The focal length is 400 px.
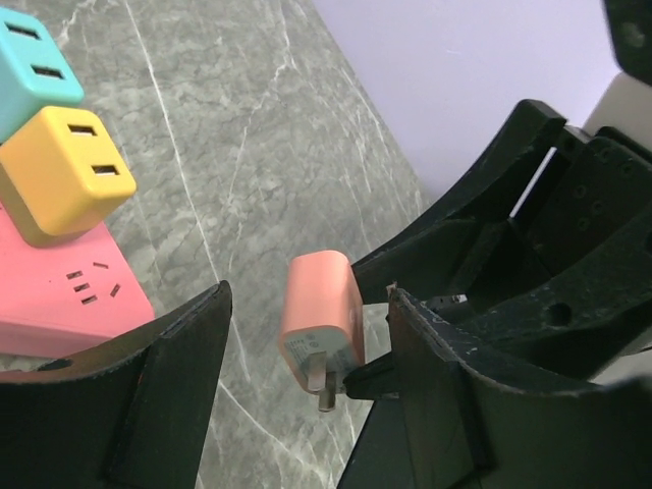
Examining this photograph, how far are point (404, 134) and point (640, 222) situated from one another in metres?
0.584

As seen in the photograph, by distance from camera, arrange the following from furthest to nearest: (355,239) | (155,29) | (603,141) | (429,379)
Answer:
(355,239) > (155,29) > (603,141) > (429,379)

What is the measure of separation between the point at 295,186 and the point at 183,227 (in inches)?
5.65

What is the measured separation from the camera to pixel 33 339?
0.158 meters

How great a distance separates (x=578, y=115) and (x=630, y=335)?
1.817ft

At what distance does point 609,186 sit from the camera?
136mm

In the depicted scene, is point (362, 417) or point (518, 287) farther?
point (362, 417)

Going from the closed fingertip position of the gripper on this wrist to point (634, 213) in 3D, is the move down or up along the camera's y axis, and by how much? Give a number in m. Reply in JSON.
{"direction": "up", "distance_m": 0.029}

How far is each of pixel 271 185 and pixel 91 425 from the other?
0.311 m

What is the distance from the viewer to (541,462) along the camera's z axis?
50mm

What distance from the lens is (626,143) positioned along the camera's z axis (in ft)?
0.467

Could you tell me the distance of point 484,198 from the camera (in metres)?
0.165

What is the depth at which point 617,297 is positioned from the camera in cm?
11.2

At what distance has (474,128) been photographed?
24.42 inches

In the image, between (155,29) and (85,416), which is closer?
(85,416)

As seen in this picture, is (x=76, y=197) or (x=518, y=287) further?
(x=518, y=287)

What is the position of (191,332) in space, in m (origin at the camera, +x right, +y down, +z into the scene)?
(-0.036, 0.023, 0.106)

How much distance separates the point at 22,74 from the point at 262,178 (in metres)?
0.218

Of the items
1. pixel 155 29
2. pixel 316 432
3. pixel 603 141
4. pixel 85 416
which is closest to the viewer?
pixel 85 416

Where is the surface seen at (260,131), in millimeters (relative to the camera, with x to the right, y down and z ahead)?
(-61, -110, 380)

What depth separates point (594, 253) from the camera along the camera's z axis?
0.120 metres

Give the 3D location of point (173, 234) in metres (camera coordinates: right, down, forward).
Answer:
(-0.099, -0.008, 0.262)

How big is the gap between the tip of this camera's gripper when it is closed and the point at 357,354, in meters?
0.028

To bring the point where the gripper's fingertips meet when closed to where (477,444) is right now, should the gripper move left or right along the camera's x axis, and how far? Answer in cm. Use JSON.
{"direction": "right", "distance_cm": 3.0}

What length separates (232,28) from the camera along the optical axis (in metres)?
0.415

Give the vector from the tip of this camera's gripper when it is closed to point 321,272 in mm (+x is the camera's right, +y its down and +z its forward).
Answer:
(5, -8, 9)

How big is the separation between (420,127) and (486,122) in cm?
10.1
